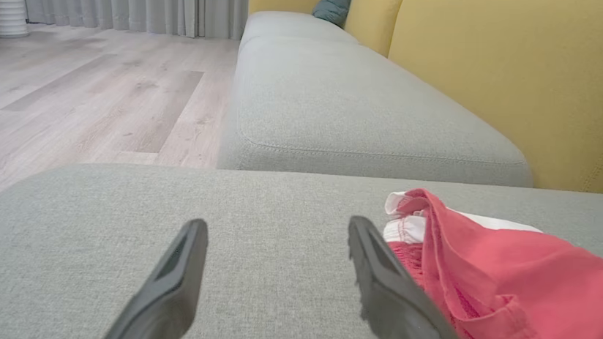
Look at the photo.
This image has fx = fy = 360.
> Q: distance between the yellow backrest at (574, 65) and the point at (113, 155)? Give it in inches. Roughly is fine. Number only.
48
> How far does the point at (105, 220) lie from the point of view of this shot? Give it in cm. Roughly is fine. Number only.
30
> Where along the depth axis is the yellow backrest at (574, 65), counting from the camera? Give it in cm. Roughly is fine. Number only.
66
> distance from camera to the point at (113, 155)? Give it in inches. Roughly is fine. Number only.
46
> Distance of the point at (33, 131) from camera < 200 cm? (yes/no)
yes
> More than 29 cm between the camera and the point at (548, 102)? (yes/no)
yes
